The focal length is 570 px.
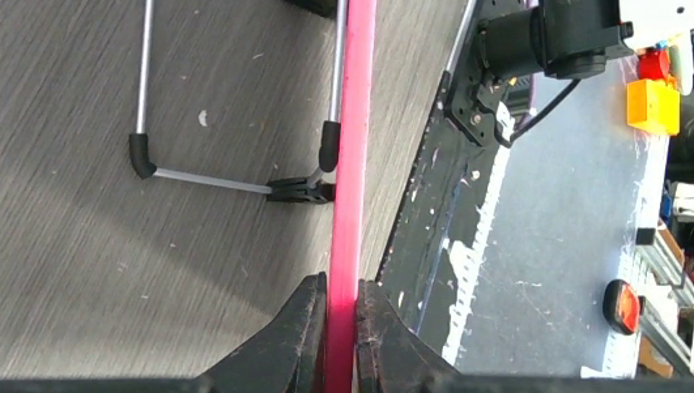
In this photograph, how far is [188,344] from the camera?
343 mm

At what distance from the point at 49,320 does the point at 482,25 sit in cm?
47.1

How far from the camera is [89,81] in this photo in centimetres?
31.2

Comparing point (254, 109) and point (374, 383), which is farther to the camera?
point (254, 109)

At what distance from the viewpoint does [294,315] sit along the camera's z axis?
11.2cm

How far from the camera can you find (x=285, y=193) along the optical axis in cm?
39.6

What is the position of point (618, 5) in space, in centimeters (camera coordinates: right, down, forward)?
(22.0, -15.4, 46.2)

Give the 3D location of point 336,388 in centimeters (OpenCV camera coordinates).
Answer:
(-0.2, 4.0, 11.6)

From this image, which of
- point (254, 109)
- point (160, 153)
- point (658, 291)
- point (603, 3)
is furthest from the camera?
point (658, 291)

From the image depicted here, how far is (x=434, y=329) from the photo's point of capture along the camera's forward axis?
50.9cm

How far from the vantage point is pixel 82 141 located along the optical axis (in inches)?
12.11

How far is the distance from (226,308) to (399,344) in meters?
0.29

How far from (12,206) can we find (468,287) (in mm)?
402

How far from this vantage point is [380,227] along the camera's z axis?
18.55 inches

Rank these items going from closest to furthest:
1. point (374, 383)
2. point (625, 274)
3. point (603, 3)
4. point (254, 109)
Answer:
1. point (374, 383)
2. point (254, 109)
3. point (603, 3)
4. point (625, 274)

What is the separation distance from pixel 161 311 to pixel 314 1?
0.24 meters

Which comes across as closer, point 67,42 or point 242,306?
point 67,42

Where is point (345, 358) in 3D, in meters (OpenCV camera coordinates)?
(0.000, 0.034, 0.119)

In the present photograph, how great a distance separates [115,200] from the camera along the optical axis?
0.32 m

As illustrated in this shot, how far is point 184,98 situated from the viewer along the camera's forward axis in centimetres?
35.2

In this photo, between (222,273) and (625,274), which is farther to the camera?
(625,274)

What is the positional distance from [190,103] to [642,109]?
74.6cm

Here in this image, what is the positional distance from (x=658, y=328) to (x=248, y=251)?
30.59 inches
